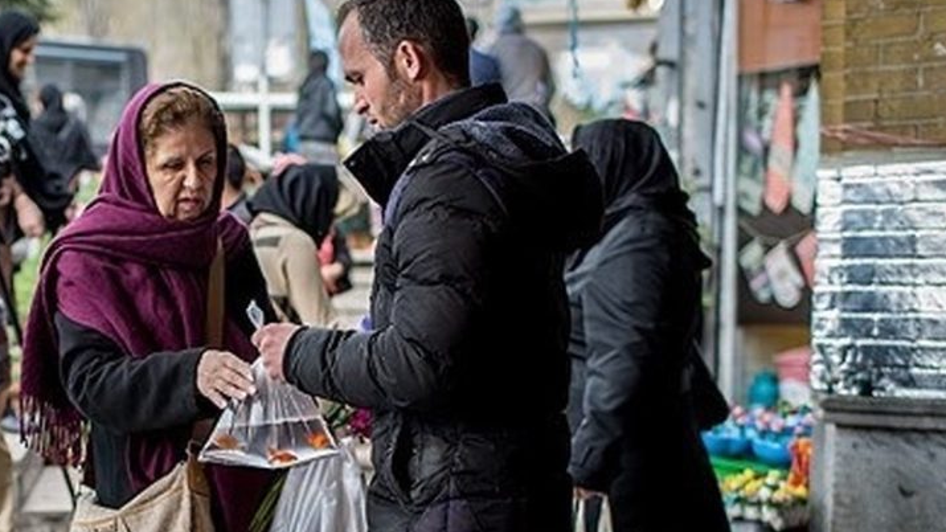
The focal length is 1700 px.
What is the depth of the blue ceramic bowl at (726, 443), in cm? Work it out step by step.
Edges: (703, 440), (749, 440)
Physical size ≈ 19.5 cm
Size in the image = 749 − 703 = 46 px
Distance = focal length × physical size / size in the image = 1700 × 19.5 / 46 = 720.7 cm
